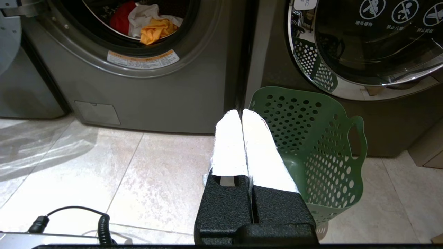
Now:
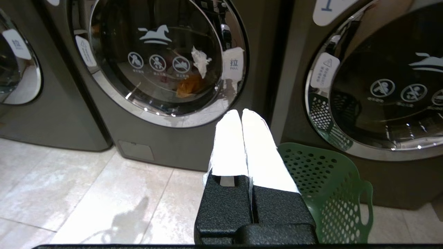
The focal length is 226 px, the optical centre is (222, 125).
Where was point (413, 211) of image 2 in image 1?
[392, 159]
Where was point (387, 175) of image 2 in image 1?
[371, 119]
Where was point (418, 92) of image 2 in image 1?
[410, 10]
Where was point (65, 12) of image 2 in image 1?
out of view
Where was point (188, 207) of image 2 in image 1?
[161, 170]
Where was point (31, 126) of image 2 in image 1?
out of view
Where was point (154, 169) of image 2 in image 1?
[121, 134]
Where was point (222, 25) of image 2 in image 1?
out of view
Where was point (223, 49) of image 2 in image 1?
out of view
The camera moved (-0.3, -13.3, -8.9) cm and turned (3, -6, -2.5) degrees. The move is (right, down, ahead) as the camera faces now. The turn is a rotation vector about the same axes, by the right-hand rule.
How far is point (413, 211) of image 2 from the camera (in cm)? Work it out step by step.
In image 1: (392, 159)
Lens distortion: small
With the camera's turn undone = (392, 159) rotated by (-3, 6, 2.5) degrees = (432, 184)
Parallax in y = 184 - 211 = -27 px
Pixels from centre = 184 - 125 = 59 px
Depth = (focal length · move down - pixels from centre · move ahead) / parallax = (226 · (-13.3) - 59 · (-8.9)) / (-27) = (-3005.8 - (-525.1)) / (-27) = -2480.7 / (-27) = 91.9 cm
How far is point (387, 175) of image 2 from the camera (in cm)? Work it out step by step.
In image 1: (371, 119)
Lens distortion: small
With the camera's turn undone = (371, 119) rotated by (-3, 6, 2.5) degrees = (408, 138)
Parallax in y = 138 - 175 = -37 px
Pixels from centre = 138 - 125 = 13 px
Depth = (focal length · move down - pixels from centre · move ahead) / parallax = (226 · (-13.3) - 13 · (-8.9)) / (-37) = (-3005.8 - (-115.7)) / (-37) = -2890.1 / (-37) = 78.1 cm
